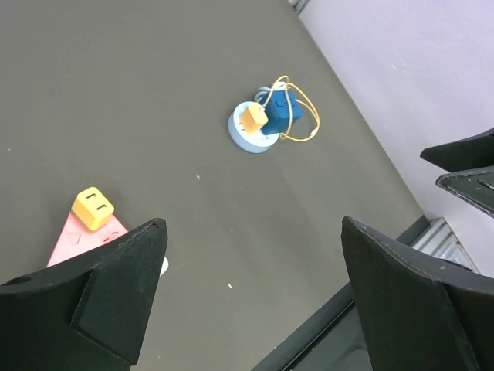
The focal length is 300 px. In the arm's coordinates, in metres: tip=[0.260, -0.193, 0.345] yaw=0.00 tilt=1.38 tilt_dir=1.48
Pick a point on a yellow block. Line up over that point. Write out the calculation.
Yellow block: pixel (91, 206)
Going straight down, the gripper lands at: (149, 299)
Error right in the image ≈ -0.093 m
Error up in the image ≈ 0.087 m
Image right, in the arm's axes = (cos(yaw), sin(yaw)) = (cos(0.00), sin(0.00)) = (1.000, 0.000)
Image up, in the arm's axes = (-sin(yaw), cos(yaw)) = (0.000, 1.000)
Move = error right × image right + error up × image up = -0.093 × (1.000, 0.000) + 0.087 × (0.000, 1.000) = (-0.093, 0.087) m
New position = tip + move = (0.260, -0.193) + (-0.093, 0.087) = (0.167, -0.106) m
Length of the move = √((-0.093)² + 0.087²) = 0.127 m
Already lined up (within 0.02 m)? 0.127 ≥ 0.02, so no
